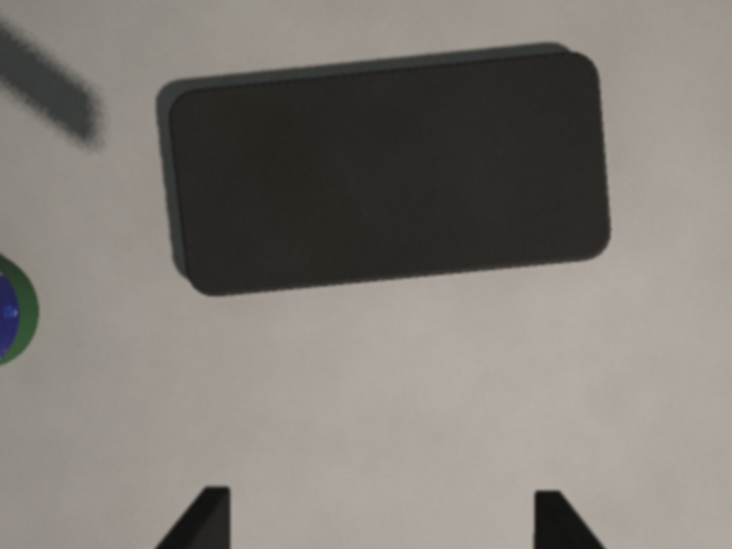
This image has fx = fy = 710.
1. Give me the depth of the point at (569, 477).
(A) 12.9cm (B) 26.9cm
(B)
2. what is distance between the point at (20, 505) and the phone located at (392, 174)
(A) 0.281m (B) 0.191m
(B)
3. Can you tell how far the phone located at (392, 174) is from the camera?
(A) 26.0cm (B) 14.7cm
(A)
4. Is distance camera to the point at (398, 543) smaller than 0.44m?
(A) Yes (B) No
(A)
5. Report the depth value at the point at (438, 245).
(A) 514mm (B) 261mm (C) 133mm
(B)
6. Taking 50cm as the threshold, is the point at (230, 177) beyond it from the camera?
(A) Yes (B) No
(B)
